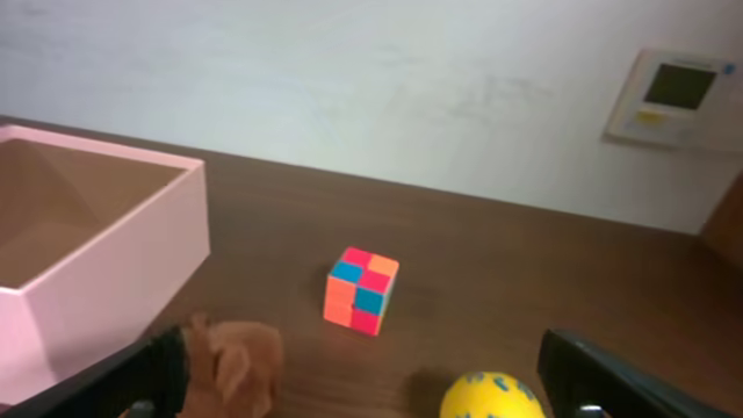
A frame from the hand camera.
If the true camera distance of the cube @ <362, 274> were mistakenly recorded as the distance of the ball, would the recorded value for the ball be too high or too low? too high
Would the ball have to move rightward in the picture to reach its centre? no
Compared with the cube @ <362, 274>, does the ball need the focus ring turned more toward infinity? no
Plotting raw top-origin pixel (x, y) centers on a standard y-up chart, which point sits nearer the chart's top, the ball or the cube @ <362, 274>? the ball
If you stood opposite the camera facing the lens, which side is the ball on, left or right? left
